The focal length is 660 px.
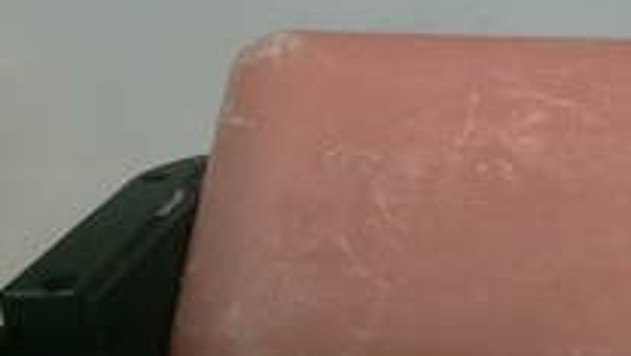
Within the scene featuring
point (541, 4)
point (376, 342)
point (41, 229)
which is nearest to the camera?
point (376, 342)

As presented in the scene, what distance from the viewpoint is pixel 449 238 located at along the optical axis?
72 millimetres

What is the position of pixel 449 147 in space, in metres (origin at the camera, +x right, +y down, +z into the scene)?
(0.016, -0.004, 0.078)

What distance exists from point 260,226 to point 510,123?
0.106 ft

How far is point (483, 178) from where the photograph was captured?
75mm

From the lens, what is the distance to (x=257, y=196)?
79mm

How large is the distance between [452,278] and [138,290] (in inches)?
1.29

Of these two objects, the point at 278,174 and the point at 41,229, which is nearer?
the point at 278,174

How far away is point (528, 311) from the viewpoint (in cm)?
6.7

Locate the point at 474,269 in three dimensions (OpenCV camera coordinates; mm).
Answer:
(17, 10, 70)

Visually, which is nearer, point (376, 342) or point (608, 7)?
point (376, 342)

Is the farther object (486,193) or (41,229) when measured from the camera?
(41,229)

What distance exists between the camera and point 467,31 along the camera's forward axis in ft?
0.592

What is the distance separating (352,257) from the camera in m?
0.073

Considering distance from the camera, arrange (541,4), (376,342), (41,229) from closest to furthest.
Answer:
(376,342)
(41,229)
(541,4)

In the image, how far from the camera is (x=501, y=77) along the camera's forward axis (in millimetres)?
82

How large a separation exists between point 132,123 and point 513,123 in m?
0.119

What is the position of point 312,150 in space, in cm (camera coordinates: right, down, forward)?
(0.0, -0.3, 8.1)

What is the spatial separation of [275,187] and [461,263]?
2.3 centimetres

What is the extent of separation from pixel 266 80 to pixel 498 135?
0.031m

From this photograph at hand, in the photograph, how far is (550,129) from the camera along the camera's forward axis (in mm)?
77

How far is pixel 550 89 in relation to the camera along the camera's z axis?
80mm

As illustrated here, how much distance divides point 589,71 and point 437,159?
24mm
